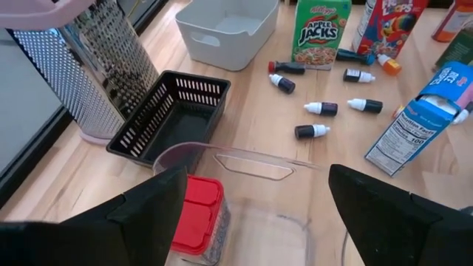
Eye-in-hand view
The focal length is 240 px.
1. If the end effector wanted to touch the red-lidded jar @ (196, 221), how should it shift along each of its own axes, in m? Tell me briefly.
Estimate: 0.046 m left, 0.082 m down and 0.068 m forward.
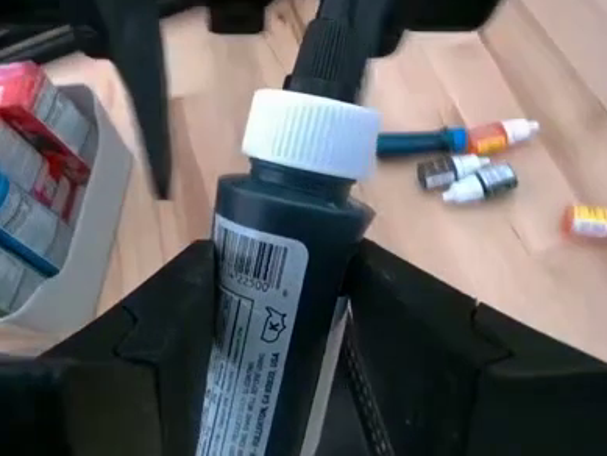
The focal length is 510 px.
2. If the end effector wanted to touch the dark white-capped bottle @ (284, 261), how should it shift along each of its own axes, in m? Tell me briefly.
Estimate: 0.002 m left, 0.010 m up and 0.016 m back.
